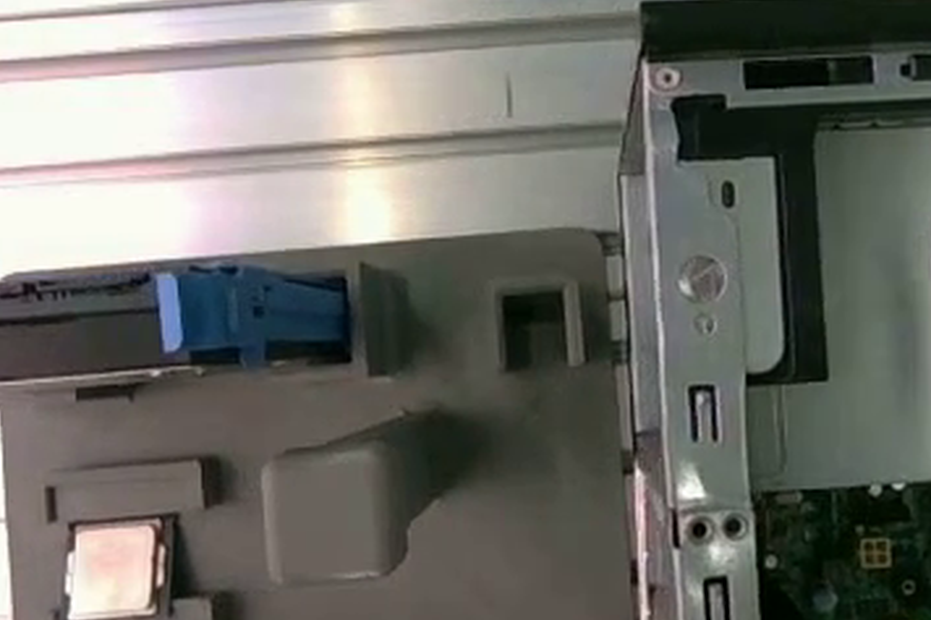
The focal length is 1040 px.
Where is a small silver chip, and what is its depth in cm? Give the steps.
Position in the image: (116, 561)
Edge pixels: (69, 570), (168, 570)
Size in pixels = 168 − 69 = 99 px
Real size ≈ 3.4 cm
Depth = focal length × real size ÷ size in pixels = 1040 × 3.4 ÷ 99 = 35.7 cm
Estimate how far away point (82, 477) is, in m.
0.35
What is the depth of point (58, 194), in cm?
37.7
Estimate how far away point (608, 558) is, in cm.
37.0
